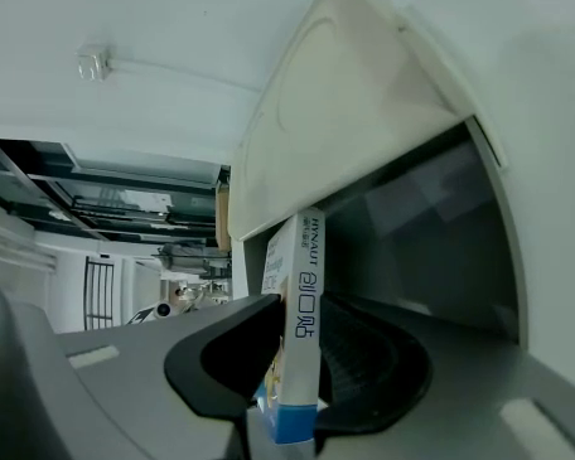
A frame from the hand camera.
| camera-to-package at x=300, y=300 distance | 4 in |
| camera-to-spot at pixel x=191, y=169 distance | 53 in |
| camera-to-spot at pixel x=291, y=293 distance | 4 in |
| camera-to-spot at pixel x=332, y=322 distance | 4 in |
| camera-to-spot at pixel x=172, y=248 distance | 115 in |
